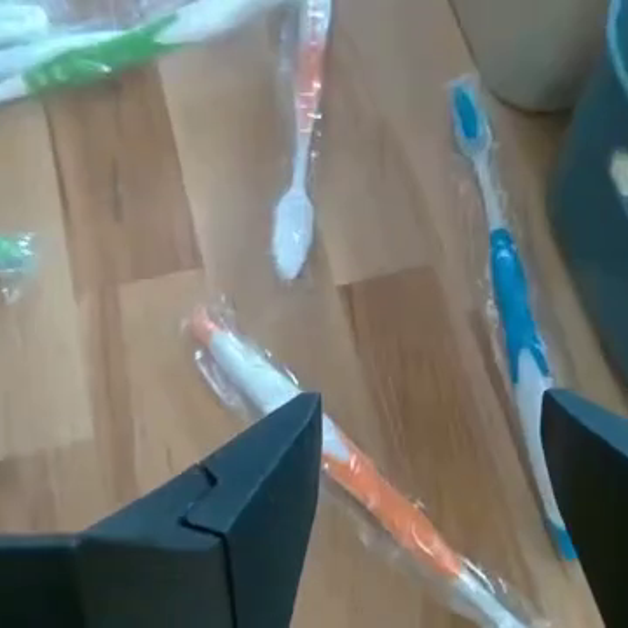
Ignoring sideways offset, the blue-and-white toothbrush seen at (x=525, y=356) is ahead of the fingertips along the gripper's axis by 3.4 inches.
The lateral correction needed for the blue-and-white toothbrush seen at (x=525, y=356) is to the right.
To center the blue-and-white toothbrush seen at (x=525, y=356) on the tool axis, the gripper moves 1.5 inches right and 1.1 inches down.
